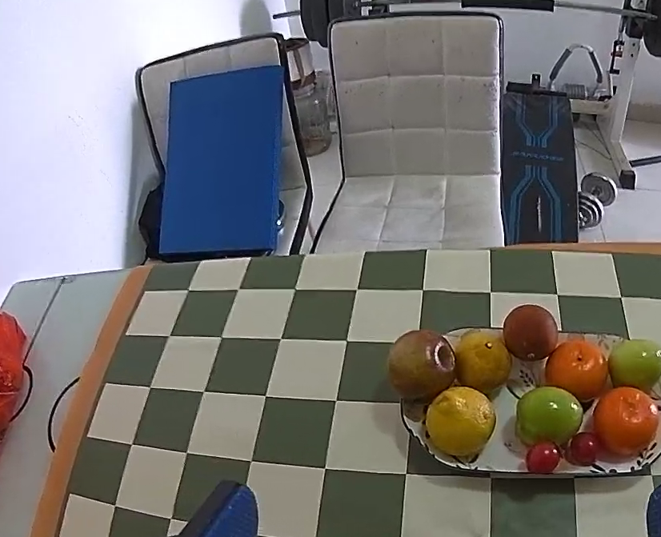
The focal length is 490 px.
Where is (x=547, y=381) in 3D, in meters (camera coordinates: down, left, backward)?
(0.104, -0.202, -0.418)

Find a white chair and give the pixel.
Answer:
(418, 151)

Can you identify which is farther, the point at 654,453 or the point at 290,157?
the point at 290,157

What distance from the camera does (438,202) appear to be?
113.8 cm

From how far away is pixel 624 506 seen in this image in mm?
344

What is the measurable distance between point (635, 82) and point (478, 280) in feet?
6.766

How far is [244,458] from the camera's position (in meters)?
0.469

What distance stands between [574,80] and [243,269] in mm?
1926

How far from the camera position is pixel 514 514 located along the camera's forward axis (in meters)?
0.369

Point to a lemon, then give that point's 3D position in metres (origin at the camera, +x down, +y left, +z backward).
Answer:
(462, 421), at (0.126, -0.107, -0.381)

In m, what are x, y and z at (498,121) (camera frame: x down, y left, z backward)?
(-0.357, -0.377, -1.074)

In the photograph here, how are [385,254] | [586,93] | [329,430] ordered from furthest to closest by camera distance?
[586,93] → [385,254] → [329,430]

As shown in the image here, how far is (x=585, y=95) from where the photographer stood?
1906mm

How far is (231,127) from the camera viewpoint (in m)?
1.095

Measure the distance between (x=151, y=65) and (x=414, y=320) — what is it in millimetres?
1018

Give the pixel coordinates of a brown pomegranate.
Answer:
(419, 363)

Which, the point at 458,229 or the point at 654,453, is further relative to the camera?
the point at 458,229

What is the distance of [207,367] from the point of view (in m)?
0.559

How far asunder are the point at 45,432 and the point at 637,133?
2.460 metres

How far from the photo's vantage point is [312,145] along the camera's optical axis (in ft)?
7.278

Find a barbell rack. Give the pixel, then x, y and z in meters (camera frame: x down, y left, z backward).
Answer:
(502,3), at (-0.994, -0.557, -1.534)

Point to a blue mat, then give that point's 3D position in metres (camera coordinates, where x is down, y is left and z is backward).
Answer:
[222,167], at (-0.233, 0.256, -1.103)
